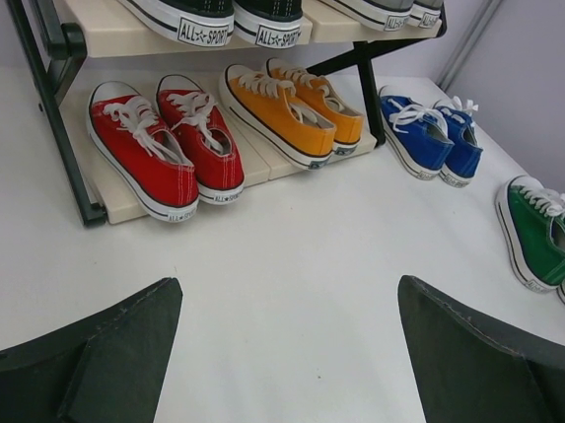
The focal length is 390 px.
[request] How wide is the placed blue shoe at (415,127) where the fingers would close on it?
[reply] 10.2 centimetres
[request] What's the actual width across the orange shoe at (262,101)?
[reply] 8.0 centimetres
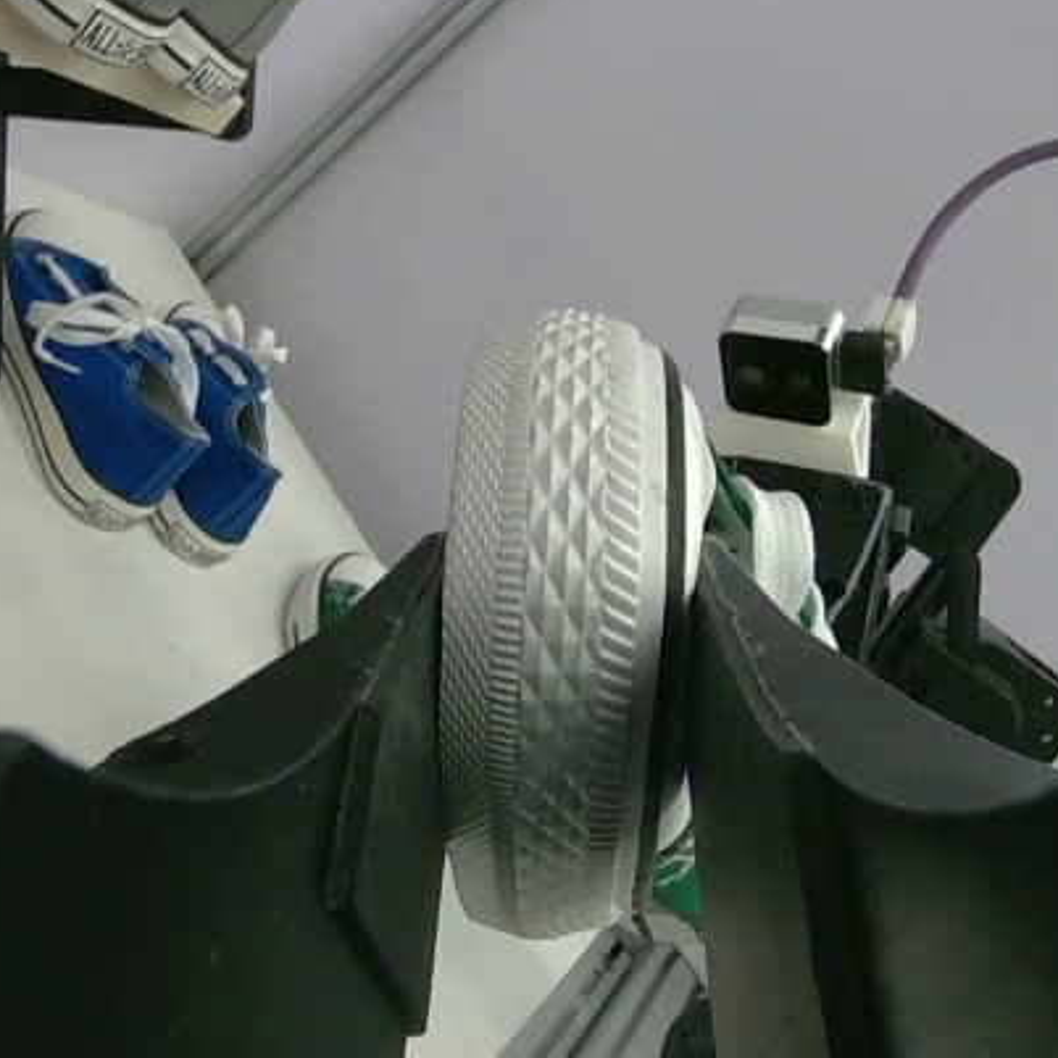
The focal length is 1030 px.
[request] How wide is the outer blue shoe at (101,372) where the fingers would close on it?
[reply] 9.8 centimetres
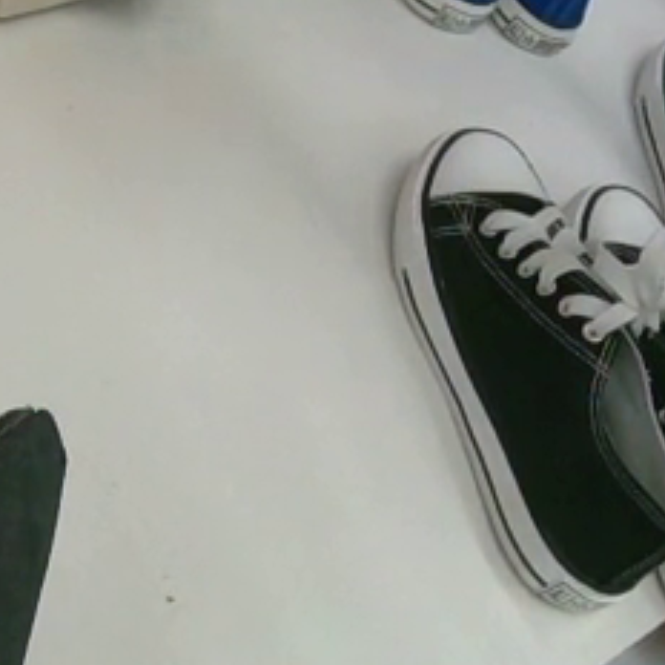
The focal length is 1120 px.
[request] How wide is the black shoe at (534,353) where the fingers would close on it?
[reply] 8.6 centimetres
